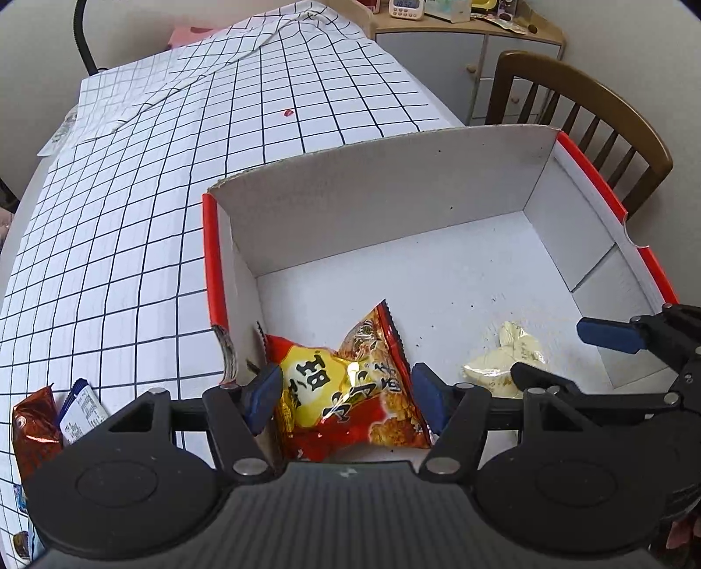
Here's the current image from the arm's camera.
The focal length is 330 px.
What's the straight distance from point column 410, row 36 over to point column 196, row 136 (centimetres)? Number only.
49.8
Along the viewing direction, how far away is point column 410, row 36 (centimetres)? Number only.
53.4
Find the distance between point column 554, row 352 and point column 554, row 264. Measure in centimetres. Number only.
9.0
